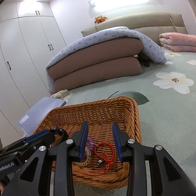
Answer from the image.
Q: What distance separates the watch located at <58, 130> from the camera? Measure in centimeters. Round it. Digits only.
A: 21
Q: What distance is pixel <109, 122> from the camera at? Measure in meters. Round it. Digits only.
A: 0.23
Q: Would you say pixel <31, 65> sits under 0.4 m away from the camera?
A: Nope.
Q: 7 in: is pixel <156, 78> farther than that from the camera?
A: Yep.
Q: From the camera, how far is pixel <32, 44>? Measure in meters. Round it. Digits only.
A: 0.98
